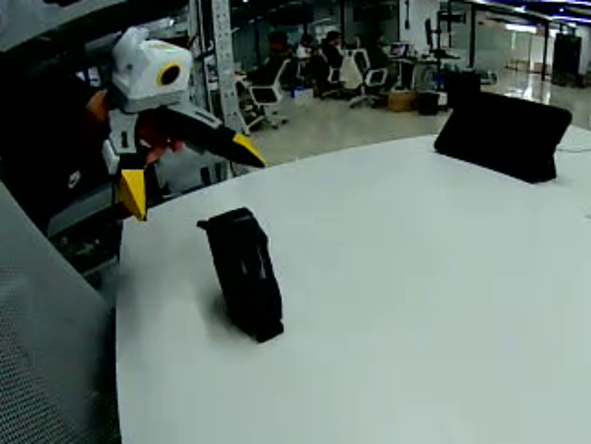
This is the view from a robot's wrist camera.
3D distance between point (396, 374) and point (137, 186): 10 in.
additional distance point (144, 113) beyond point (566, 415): 8 in.
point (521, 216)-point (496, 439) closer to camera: Point (496, 439).
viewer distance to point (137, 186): 12 in.
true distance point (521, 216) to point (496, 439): 13 in.
